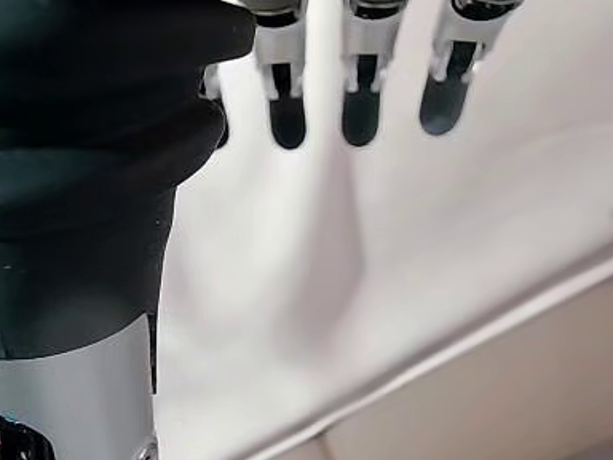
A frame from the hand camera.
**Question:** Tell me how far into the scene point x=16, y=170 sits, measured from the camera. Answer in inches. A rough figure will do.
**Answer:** About 2in.

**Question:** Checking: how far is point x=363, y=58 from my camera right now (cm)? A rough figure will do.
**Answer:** 15cm or so.

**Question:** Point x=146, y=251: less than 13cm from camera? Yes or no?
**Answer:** Yes.

